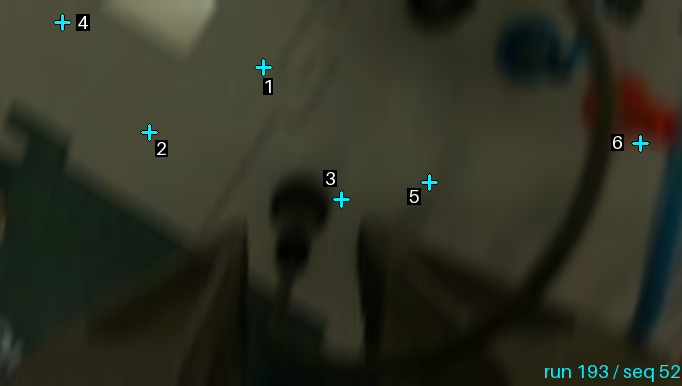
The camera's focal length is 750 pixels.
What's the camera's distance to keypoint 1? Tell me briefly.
Keypoint 1 has a depth from the camera of 16.4 cm.

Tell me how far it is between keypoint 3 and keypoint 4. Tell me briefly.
Going straight from keypoint 3 to keypoint 4 covers 7.5 cm.

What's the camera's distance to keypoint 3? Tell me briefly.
Keypoint 3 lies at roughly 17.2 cm from the camera.

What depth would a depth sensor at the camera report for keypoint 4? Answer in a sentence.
Relative to the camera, keypoint 4 sits at a depth of 16.1 cm.

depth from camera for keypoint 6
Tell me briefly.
The picture puts keypoint 6 at a depth of 16.9 cm.

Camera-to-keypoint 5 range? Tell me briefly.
The picture puts keypoint 5 at a depth of 17.1 cm.

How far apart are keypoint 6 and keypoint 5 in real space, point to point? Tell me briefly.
As the crow flies, keypoint 6 to keypoint 5 is 4.6 cm.

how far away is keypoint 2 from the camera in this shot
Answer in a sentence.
Relative to the camera, keypoint 2 sits at a depth of 16.8 cm.

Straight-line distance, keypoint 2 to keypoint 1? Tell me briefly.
The straight-line distance between keypoint 2 and keypoint 1 is 3.0 cm.

